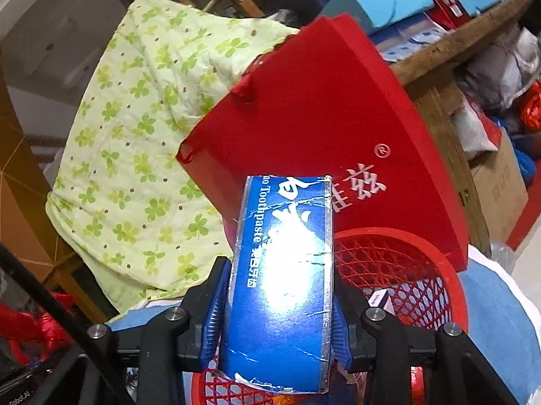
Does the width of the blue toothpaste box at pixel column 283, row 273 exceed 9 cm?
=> No.
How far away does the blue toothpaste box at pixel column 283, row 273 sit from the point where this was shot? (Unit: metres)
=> About 0.098 m.
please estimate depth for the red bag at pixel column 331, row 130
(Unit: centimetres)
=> About 24.3 cm.
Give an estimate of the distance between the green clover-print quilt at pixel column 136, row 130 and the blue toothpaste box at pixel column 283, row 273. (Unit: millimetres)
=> About 1253 mm.
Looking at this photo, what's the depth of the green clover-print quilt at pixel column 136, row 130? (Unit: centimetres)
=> About 112.4 cm.
